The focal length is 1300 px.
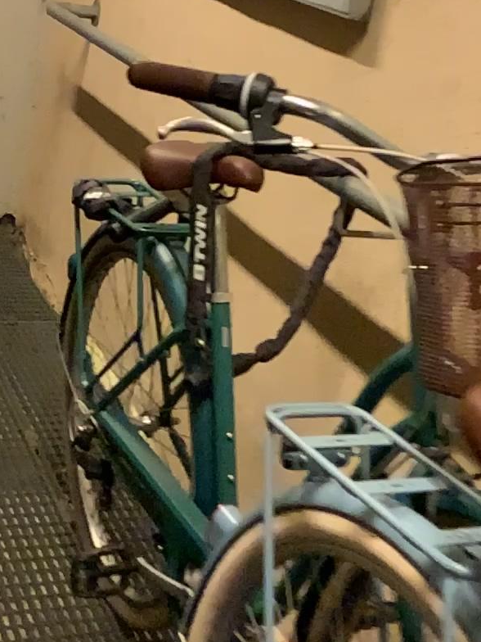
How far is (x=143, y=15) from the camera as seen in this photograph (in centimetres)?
367

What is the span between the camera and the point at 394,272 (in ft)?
7.53

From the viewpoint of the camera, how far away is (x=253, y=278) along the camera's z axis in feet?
8.71

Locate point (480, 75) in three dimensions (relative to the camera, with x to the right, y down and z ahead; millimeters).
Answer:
(377, -384, 2018)

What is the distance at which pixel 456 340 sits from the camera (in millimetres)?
1250

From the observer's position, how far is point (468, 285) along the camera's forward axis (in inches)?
47.9

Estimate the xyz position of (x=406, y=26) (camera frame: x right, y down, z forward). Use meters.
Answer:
(0.29, -0.51, 2.23)

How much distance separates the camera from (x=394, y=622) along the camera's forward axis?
5.05ft

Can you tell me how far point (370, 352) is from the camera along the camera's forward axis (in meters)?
2.32

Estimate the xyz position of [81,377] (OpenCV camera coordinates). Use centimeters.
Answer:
(-28, 10, 230)

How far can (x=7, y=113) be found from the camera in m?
4.67

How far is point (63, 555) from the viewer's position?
8.51 ft
